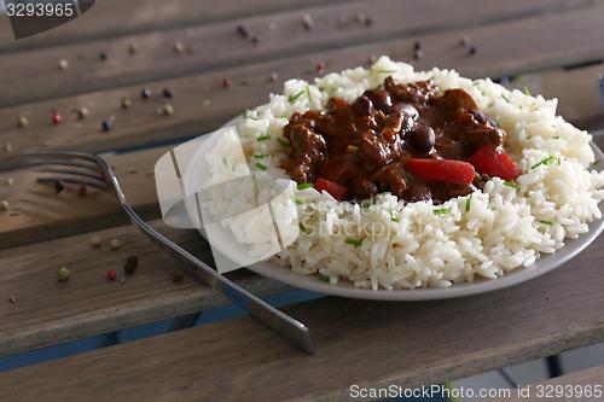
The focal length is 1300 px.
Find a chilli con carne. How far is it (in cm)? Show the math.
Position in the image: (399, 145)
Edge pixels: (290, 147), (503, 145)
Size in the image = √((503 - 290)² + (147 - 145)²) = 213 px
Real size ≈ 11.2 cm
Depth = focal length × real size / size in the image = 1300 × 11.2 / 213 = 68.4 cm
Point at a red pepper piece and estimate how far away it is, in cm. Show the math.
Position in the image: (442, 170)
Edge pixels: (406, 165), (474, 174)
Size in the image = √((474 - 406)² + (174 - 165)²) = 69 px
Real size ≈ 3.5 cm
Depth = focal length × real size / size in the image = 1300 × 3.5 / 69 = 65.9 cm
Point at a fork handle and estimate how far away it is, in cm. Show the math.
Position in the image: (231, 290)
Edge pixels: (122, 205), (313, 348)
Size in the image = √((313 - 122)² + (348 - 205)²) = 239 px
Real size ≈ 11.8 cm
Depth = focal length × real size / size in the image = 1300 × 11.8 / 239 = 64.2 cm
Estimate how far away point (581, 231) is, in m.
0.652
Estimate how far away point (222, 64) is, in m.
0.941
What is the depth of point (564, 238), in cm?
65.3
